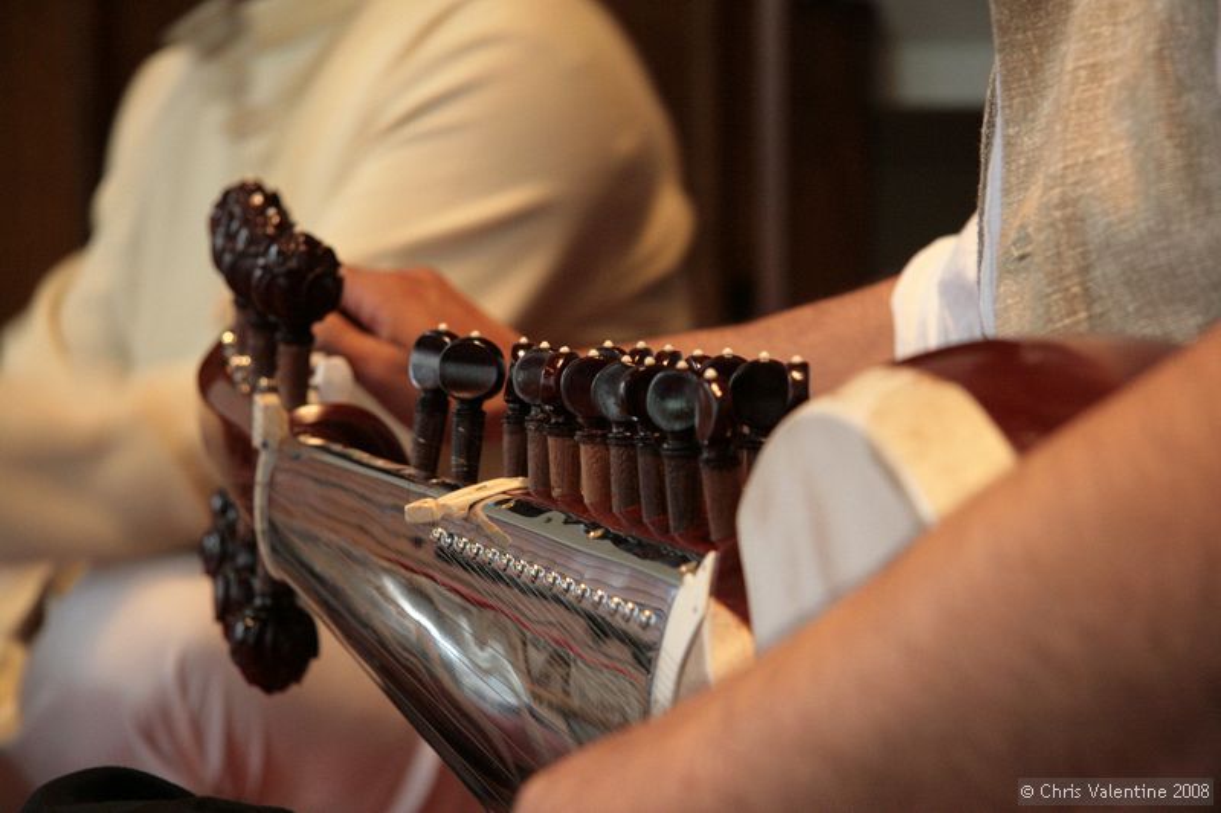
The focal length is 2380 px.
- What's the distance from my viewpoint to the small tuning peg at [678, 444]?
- Roughly 114cm
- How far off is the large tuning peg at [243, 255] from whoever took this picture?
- Roughly 165cm
